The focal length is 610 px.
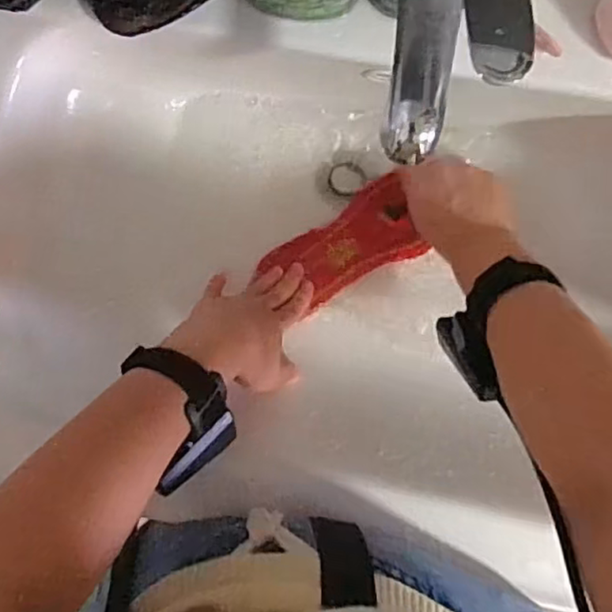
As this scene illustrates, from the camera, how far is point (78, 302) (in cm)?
49.7

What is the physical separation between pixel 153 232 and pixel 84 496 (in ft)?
0.818

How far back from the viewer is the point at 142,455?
355mm

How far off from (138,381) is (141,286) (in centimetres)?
16.2

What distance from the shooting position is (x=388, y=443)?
1.744 feet

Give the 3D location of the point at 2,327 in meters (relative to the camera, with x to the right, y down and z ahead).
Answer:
(-0.242, 0.016, 0.468)

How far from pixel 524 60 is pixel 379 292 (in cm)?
33.9

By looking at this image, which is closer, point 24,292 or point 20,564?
point 20,564

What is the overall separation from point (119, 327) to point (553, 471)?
1.084ft

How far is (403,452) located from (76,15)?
1.390ft

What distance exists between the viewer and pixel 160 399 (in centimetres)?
37.2

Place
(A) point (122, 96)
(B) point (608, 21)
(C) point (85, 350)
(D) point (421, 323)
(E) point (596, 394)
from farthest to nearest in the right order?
(D) point (421, 323) > (C) point (85, 350) > (A) point (122, 96) > (B) point (608, 21) > (E) point (596, 394)

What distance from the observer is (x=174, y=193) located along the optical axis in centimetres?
51.6

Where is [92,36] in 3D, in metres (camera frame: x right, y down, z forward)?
(-0.163, -0.206, 0.422)

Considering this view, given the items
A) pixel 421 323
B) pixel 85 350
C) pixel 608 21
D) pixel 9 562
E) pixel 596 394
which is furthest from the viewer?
pixel 421 323

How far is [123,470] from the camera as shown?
34.4cm

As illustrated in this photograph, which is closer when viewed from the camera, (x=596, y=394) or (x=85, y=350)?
(x=596, y=394)

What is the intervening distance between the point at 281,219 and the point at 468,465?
24.9 cm

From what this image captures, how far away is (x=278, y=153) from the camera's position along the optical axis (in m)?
0.548

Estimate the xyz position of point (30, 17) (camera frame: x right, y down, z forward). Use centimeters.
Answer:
(-20.4, -21.2, 39.9)

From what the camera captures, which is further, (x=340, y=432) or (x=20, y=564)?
(x=340, y=432)

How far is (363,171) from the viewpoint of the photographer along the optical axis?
1.872ft

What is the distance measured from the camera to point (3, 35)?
40.0 centimetres
